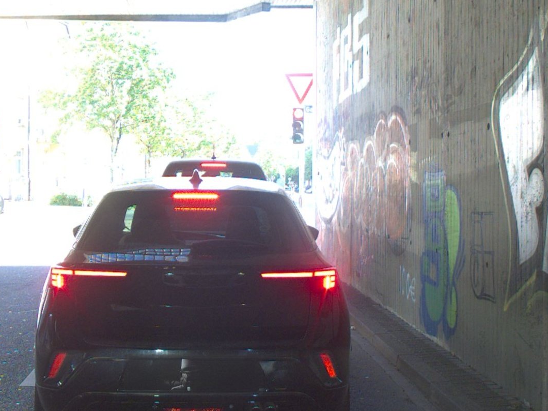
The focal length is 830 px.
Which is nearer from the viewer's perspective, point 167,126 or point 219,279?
point 219,279

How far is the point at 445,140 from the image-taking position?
7610 mm

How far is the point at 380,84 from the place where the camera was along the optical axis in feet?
33.7

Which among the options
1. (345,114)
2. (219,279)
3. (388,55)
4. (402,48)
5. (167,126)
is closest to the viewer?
(219,279)

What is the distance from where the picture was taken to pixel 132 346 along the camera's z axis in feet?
13.8

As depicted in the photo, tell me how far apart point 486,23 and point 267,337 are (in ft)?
11.1

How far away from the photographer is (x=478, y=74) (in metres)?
6.74

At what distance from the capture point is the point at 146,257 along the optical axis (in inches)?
168

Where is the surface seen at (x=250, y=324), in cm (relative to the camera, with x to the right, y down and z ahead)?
(-12, 60, 442)

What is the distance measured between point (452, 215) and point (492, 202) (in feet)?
3.19

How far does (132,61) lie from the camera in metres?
53.7

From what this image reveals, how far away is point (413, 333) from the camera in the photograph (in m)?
8.13

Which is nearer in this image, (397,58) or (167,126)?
(397,58)

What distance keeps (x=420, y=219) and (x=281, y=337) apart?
4.40 meters

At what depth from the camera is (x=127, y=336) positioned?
4186 mm

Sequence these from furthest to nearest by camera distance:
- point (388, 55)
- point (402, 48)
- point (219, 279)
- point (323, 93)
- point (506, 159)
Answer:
point (323, 93)
point (388, 55)
point (402, 48)
point (506, 159)
point (219, 279)

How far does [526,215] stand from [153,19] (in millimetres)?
12890

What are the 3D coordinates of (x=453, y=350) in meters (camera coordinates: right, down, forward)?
(1.56, 1.21, 7.38)

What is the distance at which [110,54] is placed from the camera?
52368 mm

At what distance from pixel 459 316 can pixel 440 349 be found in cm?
35

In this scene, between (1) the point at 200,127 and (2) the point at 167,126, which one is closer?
(2) the point at 167,126

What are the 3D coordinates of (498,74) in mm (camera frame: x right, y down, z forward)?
(1673, -933, 6296)

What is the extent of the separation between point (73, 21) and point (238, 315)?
14.2m
